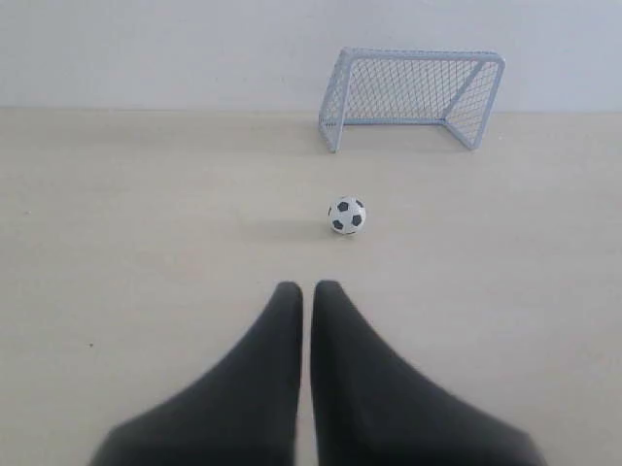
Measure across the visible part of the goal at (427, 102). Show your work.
Actual size ≈ 21.2 cm
Opposite edges: (323, 100), (494, 104)
Apparent size = √((494 − 323)² + (104 − 100)²) = 171 px
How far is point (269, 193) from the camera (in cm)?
50.5
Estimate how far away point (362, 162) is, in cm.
58.4
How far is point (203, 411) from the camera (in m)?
0.061
